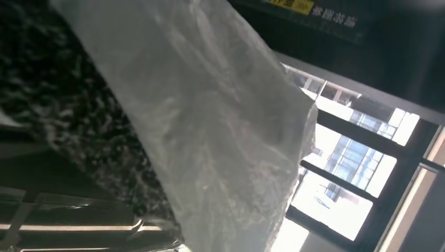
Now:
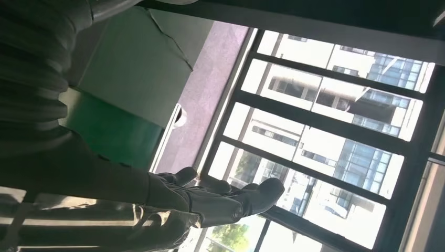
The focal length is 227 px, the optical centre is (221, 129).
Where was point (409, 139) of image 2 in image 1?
[403, 144]
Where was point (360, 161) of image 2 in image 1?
[353, 157]
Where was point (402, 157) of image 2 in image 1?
[394, 159]
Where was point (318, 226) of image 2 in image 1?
[306, 213]
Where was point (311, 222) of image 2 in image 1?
[300, 209]
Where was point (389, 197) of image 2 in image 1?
[377, 196]
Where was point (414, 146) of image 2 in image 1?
[408, 151]
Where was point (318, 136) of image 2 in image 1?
[317, 130]
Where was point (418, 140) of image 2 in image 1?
[412, 147]
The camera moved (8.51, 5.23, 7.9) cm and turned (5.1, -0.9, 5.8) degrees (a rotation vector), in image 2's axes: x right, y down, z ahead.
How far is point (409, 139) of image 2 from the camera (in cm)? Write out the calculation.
In image 1: (403, 144)
Lens distortion: small
Without the rotation = (403, 144) rotated by (-5.1, 0.9, -5.8) degrees = (412, 146)
Parallax in y = 146 - 139 = 7 px, too small to triangulate
Estimated depth ~ 243.9 cm
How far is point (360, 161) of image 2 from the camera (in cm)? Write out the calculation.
In image 1: (353, 157)
Lens distortion: small
Without the rotation = (353, 157) rotated by (-5.1, 0.9, -5.8) degrees = (363, 164)
Parallax in x = 363 - 360 = 3 px, too small to triangulate
Estimated depth ~ 257.0 cm
